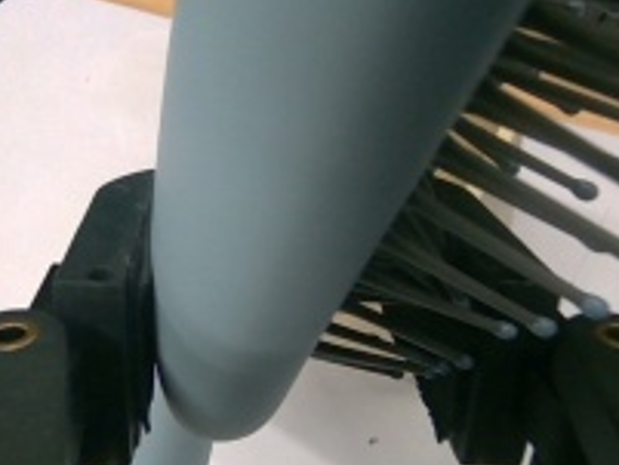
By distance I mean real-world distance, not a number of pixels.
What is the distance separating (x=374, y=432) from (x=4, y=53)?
424 millimetres

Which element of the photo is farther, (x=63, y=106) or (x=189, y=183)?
(x=63, y=106)

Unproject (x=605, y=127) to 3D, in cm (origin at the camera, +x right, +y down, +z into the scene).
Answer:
(16.0, -5.8, 38.7)

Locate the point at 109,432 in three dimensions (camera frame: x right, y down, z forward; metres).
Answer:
(-0.024, 0.024, 0.079)

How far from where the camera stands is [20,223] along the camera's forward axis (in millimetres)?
399

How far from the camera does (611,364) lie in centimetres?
7.3

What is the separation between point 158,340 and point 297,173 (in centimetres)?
3.8

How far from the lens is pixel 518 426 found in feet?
0.285

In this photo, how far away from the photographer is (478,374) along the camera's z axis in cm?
8.4

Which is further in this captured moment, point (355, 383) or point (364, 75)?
point (355, 383)

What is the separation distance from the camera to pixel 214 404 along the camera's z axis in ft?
0.287

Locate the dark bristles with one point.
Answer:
(562,210)

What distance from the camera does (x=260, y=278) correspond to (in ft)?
0.221

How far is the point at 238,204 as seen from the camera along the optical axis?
0.061 meters

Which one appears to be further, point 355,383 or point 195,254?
point 355,383

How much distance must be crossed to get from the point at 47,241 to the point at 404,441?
0.233 m

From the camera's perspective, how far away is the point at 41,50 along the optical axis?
1.678ft

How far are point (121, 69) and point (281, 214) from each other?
45.8 centimetres
